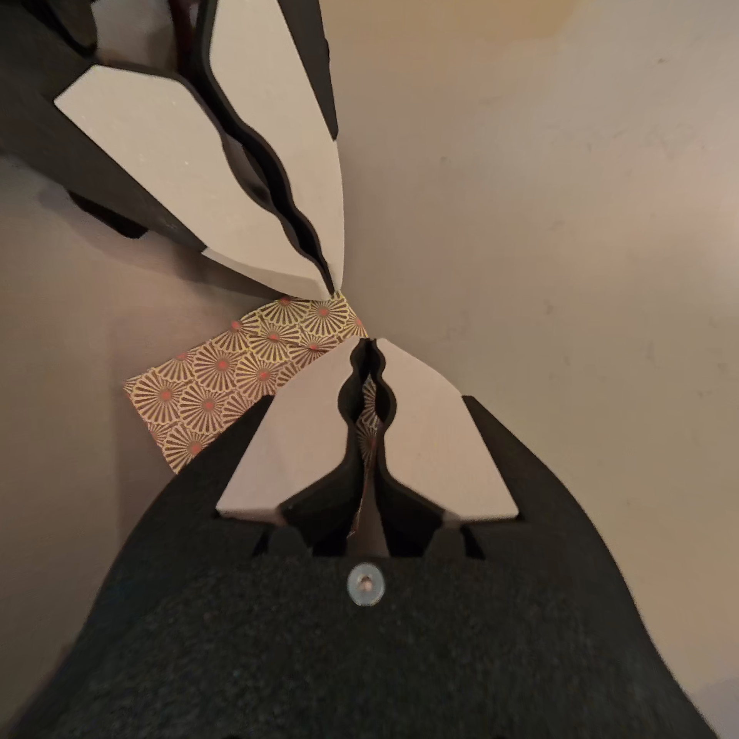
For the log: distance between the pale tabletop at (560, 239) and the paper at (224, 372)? about 18.1 cm
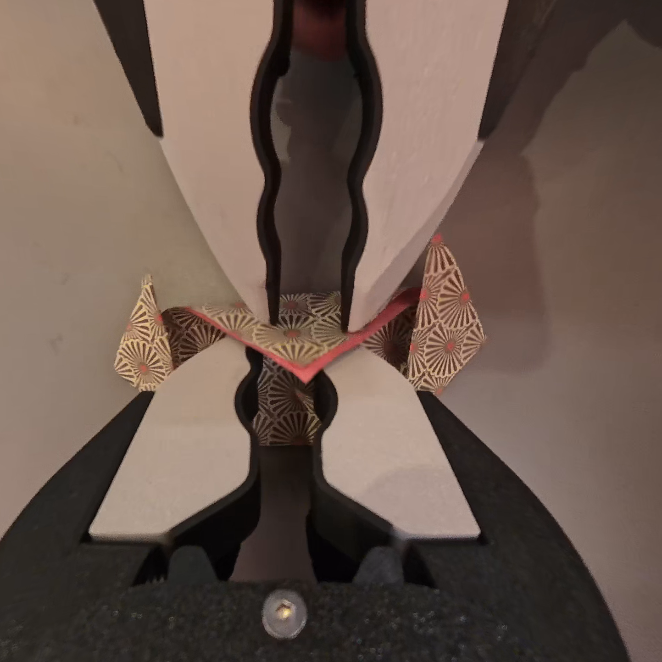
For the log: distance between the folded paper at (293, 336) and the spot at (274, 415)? about 4.2 cm
